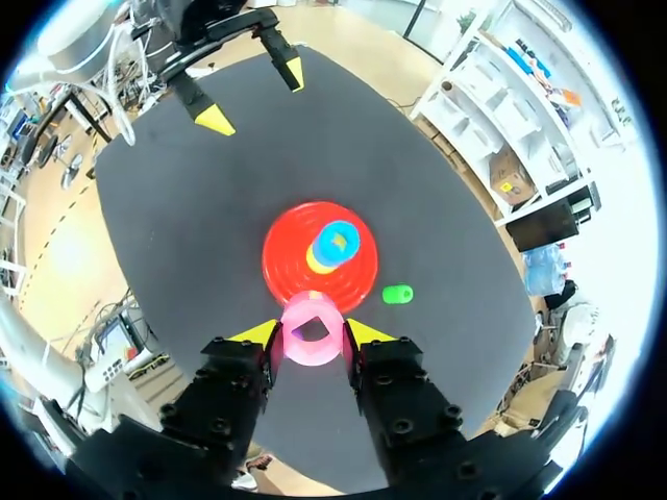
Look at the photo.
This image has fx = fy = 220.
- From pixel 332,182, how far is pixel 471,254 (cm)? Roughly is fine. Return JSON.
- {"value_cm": 32}
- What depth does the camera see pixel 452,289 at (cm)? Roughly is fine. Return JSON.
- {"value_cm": 36}
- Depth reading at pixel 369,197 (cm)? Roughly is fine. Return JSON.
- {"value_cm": 37}
